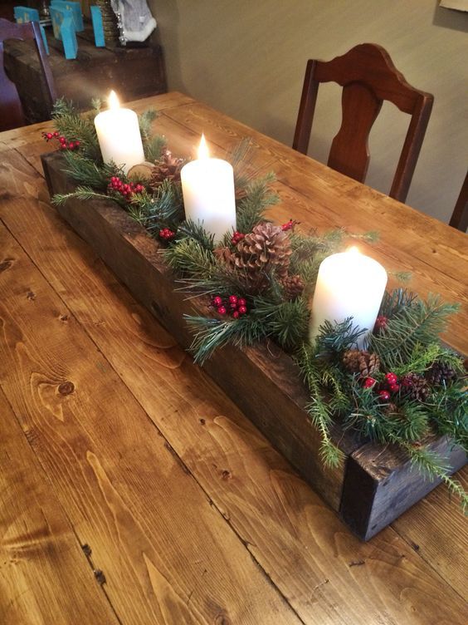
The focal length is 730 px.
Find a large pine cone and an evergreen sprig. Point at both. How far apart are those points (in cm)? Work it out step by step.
Large pine cone: at (260, 254), depth ≈ 87.0 cm
Evergreen sprig: at (411, 330), depth ≈ 82.0 cm
Gap in the image plane ≈ 18.9 cm
Depth gap = 87.0 − 82.0 = 5.0 cm
Distance = √(gap in the image plane² + depth gap²) = √(18.9² + 5.0²) = 19.6 cm
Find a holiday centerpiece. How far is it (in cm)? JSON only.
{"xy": [273, 317], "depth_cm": 86.7}
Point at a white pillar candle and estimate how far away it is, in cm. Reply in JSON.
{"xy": [209, 193], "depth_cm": 96.2}
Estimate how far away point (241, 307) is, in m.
0.88
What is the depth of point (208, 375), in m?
0.98
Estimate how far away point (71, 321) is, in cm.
107.9
